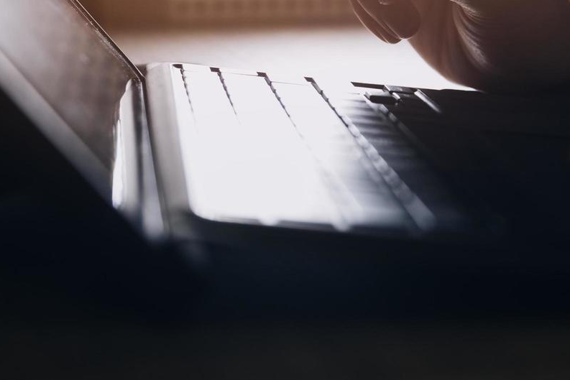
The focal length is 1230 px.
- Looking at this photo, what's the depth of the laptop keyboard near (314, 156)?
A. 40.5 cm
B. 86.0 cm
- A
